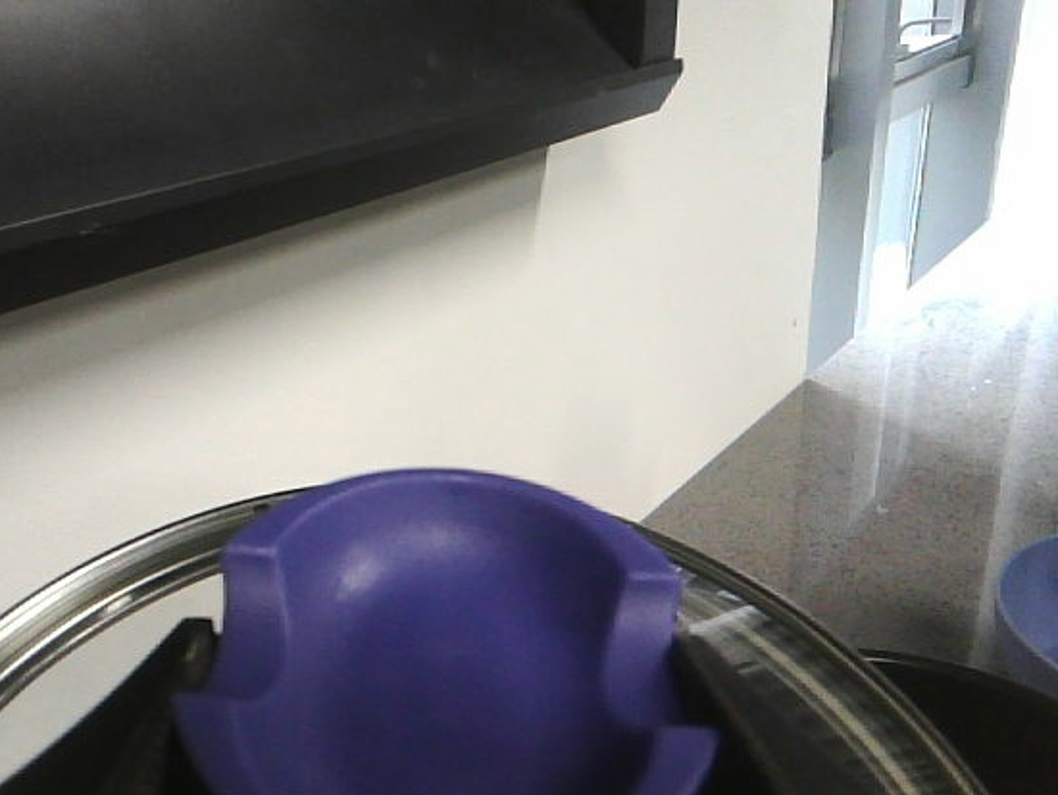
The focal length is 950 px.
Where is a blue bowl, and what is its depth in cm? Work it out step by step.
Position in the image: (435, 717)
Edge pixels: (225, 620), (707, 769)
Size in the image = √((707 - 225)² + (769 - 620)²) = 505 px
True size ≈ 5.5 cm
Distance from the camera = focal length · true size / size in the image = 950 · 5.5 / 505 = 10.3 cm
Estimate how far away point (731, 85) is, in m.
0.658
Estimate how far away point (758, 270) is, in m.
0.767
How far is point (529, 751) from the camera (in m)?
0.106
